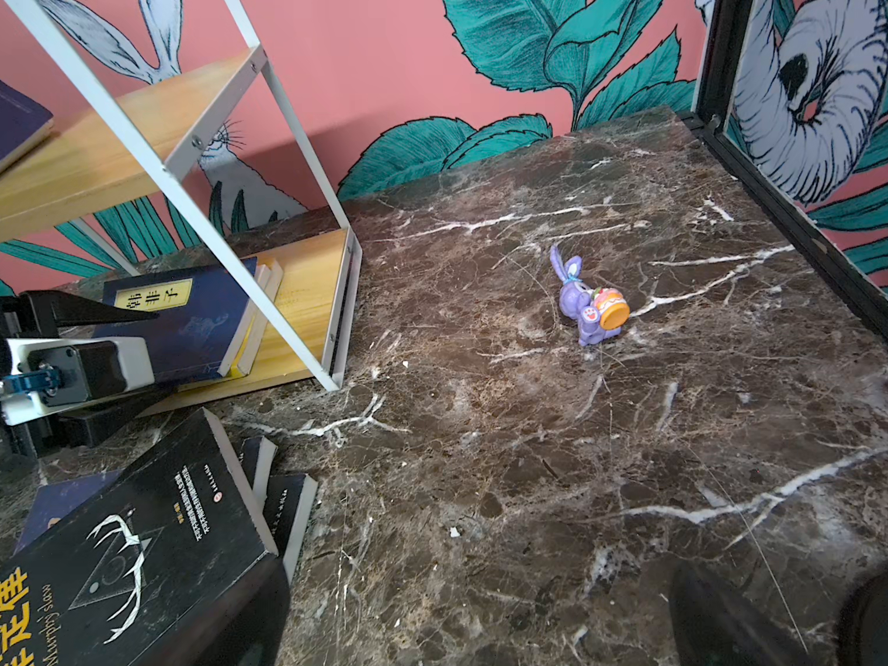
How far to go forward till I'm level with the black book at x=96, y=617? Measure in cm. 9.6 centimetres
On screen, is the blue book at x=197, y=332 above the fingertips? Yes
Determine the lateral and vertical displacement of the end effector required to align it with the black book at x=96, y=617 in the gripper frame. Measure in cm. Left: 25.1 centimetres, down: 16.9 centimetres
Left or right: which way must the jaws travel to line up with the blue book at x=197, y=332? Left
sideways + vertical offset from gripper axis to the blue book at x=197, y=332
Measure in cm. Left: 26.7 centimetres, down: 5.7 centimetres
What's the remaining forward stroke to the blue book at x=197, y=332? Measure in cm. 28.1 centimetres
